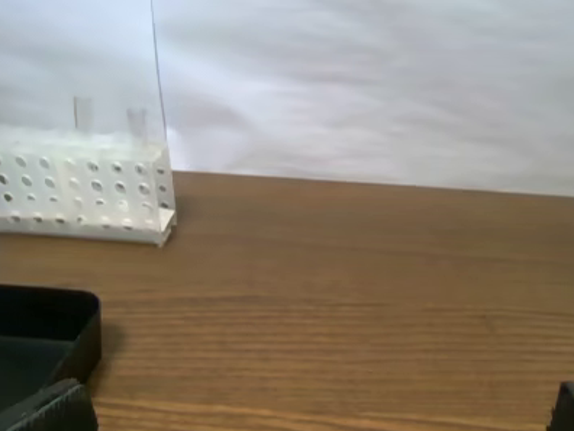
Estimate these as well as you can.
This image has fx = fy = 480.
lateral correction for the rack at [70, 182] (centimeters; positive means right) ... -25.5
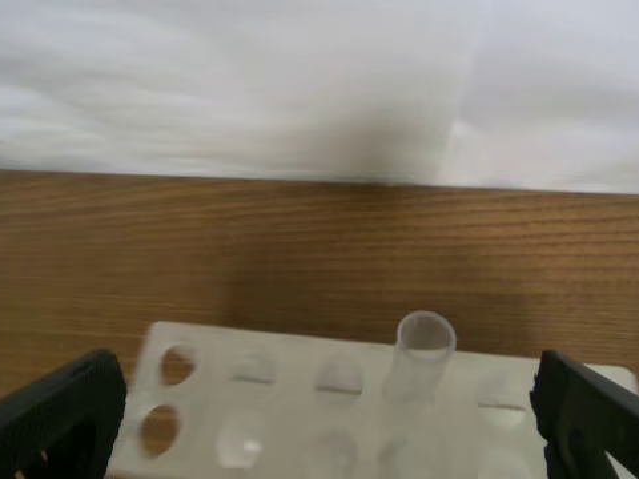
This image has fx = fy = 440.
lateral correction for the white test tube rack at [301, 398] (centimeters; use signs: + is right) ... -1.2
